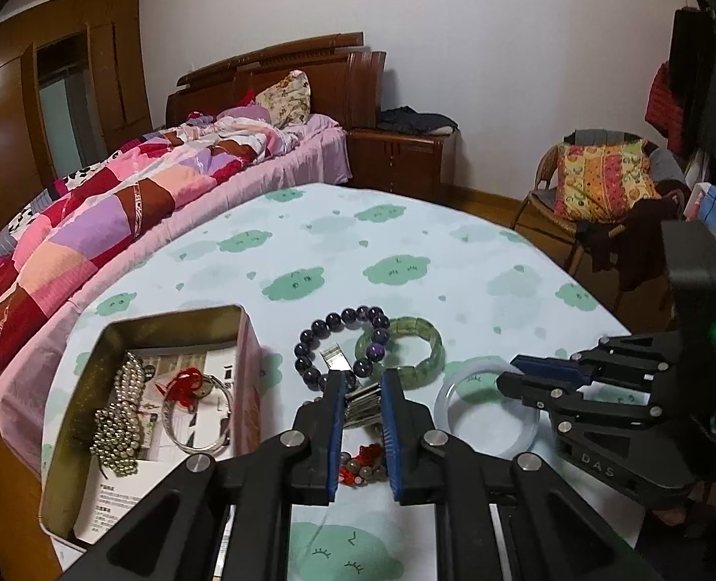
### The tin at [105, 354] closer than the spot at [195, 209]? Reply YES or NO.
YES

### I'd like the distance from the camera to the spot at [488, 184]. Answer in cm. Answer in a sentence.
The z-distance from the camera to the spot at [488, 184] is 170.5 centimeters.

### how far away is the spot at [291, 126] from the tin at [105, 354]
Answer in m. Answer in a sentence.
Measured point to point, the tin at [105, 354] and the spot at [291, 126] are 1.553 meters apart.

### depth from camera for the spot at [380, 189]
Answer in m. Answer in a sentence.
The spot at [380, 189] is at a depth of 1.629 meters.

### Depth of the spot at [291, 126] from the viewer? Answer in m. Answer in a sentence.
The spot at [291, 126] sits 1.444 meters from the camera.

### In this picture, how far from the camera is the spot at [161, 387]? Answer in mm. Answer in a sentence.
The camera sees the spot at [161, 387] at a depth of 212 millimeters.

